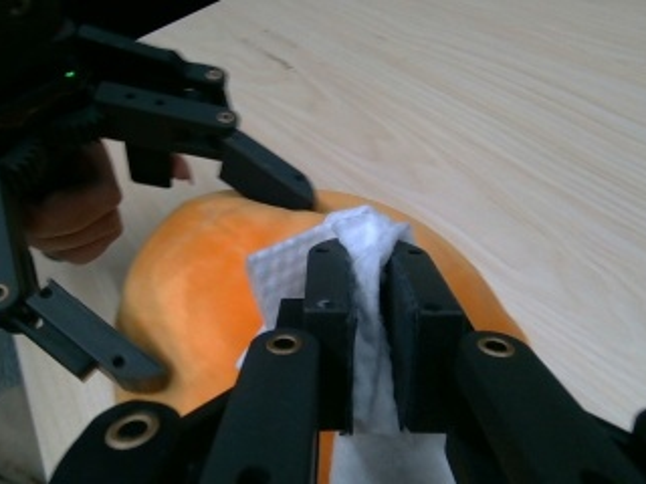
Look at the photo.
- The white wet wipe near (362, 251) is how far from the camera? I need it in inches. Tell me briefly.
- 3.9 in from the camera.
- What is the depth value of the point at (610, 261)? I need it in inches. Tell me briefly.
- About 8.3 in.
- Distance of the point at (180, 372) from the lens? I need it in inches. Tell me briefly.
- About 4.7 in.
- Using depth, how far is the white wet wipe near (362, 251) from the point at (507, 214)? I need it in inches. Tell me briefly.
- About 6.6 in.
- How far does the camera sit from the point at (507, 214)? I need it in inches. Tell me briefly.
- About 9.4 in.
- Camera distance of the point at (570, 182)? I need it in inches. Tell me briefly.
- About 9.6 in.
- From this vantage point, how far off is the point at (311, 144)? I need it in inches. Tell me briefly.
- 12.1 in from the camera.
